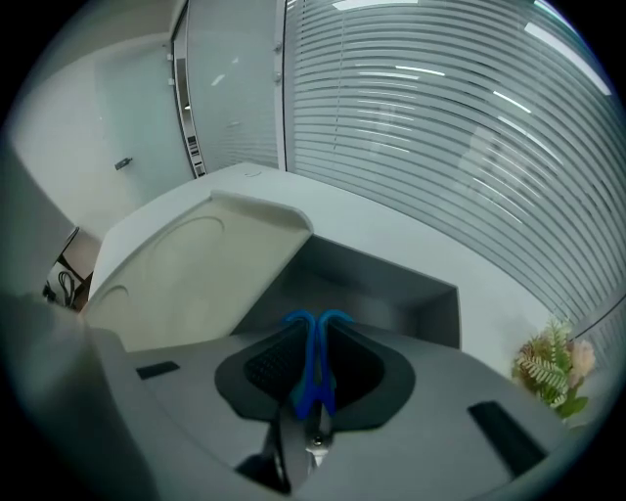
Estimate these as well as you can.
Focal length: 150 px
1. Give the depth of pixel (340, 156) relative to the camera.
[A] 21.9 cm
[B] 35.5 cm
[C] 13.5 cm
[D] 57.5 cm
B
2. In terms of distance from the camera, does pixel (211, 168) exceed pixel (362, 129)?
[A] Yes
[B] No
A
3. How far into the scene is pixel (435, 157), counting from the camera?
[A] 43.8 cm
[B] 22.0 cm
B
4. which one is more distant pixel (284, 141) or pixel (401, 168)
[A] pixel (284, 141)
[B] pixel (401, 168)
A
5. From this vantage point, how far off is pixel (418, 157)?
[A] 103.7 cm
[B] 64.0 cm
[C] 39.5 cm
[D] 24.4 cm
D
